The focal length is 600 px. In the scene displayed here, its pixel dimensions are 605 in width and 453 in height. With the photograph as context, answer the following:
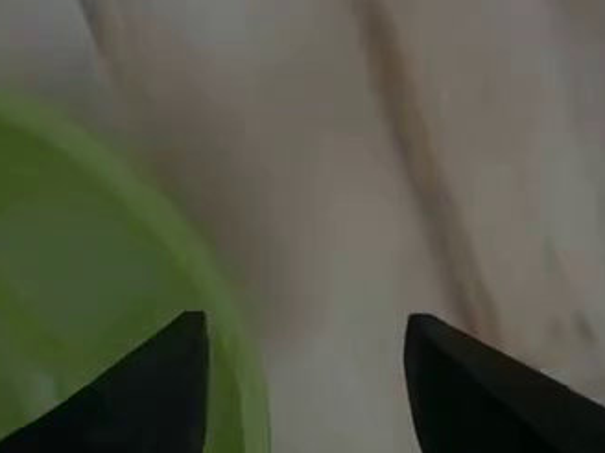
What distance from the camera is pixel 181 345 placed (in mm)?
85

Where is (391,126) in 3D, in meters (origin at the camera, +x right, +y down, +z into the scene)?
(0.029, -0.033, 0.203)

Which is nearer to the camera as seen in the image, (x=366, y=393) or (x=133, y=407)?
(x=133, y=407)

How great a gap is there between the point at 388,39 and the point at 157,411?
0.15 m

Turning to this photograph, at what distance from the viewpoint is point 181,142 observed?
0.705ft

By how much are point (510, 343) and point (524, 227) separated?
1.83 inches

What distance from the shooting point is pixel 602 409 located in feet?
0.24

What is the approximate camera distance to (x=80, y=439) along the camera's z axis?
0.06 meters

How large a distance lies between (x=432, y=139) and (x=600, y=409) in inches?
5.53

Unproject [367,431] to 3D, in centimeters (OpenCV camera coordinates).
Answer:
(2.6, 8.5, 24.9)

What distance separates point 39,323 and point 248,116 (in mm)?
112

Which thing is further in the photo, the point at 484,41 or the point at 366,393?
the point at 366,393

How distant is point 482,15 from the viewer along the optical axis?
0.19 metres

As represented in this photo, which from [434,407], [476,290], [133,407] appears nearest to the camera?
[133,407]

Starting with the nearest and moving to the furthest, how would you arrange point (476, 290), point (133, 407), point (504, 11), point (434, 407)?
1. point (133, 407)
2. point (434, 407)
3. point (504, 11)
4. point (476, 290)

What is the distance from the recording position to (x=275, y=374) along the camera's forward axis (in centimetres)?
24.3

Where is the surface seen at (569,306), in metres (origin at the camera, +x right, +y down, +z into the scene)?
(0.095, 0.029, 0.223)

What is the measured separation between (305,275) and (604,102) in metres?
0.11

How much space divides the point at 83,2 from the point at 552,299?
0.20m

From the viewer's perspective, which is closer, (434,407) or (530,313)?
(434,407)

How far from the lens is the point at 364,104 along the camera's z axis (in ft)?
0.66

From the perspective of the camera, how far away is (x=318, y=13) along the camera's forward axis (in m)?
0.19

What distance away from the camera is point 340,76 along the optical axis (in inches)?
7.78
